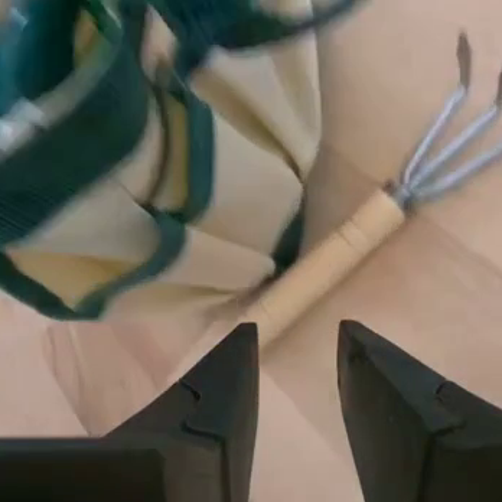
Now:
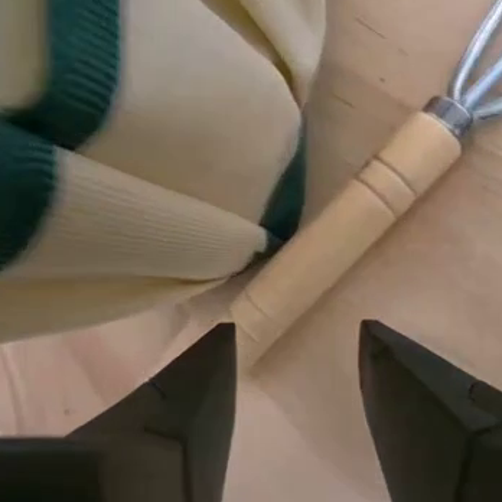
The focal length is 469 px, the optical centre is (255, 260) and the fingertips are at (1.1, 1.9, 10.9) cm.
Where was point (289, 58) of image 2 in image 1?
[296, 157]
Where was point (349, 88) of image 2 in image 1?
[338, 165]
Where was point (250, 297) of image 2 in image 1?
[263, 307]
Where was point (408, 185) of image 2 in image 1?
[368, 238]
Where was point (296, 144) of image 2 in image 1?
[299, 204]
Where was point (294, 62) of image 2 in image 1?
[299, 159]
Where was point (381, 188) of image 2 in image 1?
[351, 239]
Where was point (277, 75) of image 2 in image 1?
[288, 171]
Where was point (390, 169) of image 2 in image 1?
[357, 227]
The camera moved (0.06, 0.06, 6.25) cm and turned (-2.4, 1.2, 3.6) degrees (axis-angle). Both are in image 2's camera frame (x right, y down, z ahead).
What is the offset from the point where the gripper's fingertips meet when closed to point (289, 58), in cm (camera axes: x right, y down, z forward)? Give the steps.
In image 1: (296, 157)
Lens distortion: small
With the camera's turn undone = (296, 157) rotated by (2.4, -1.2, -3.6) degrees = (279, 134)
Shift in y = 134 - 58 = 76 px
Pixels from centre = 134 - 260 = -126 px
Depth = (focal length * move down - pixels from centre * move ahead) / shift = (469 * 0.06 - (-126) * 6.25) / 76 = (28.14 - (-787.5)) / 76 = 815.64 / 76 = 10.7 cm
Right of the camera = (x - centre x) * depth / focal length = (289 - 255) * 10.7 / 469 = 0.8 cm
Down from the camera = (y - centre y) * depth / focal length = (58 - 260) * 10.7 / 469 = -4.6 cm
Offset = (right, down, depth) - fingertips = (0.8, -4.6, 10.7) - (1.1, 1.9, 10.9) = (-0.3, -6.5, -0.2) cm
Would closing now pinch that exact spot? no
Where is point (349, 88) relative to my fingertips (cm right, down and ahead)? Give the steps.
In image 1: (338, 165)
Lens distortion: small
With the camera's turn undone = (338, 165) rotated by (2.4, -1.2, -3.6) degrees = (322, 140)
Shift in y = 140 - 88 = 52 px
Pixels from centre = 140 - 260 = -120 px
Depth = (focal length * move down - pixels from centre * move ahead) / shift = (469 * 0.06 - (-120) * 6.25) / 52 = (28.14 - (-750)) / 52 = 778.14 / 52 = 15.0 cm
Right of the camera = (x - centre x) * depth / focal length = (349 - 255) * 15.0 / 469 = 3.0 cm
Down from the camera = (y - centre y) * depth / focal length = (88 - 260) * 15.0 / 469 = -5.5 cm
Offset = (right, down, depth) - fingertips = (3.0, -5.5, 15.0) - (1.1, 1.9, 10.9) = (1.9, -7.4, 4.1) cm
Would closing now pinch that exact spot? no
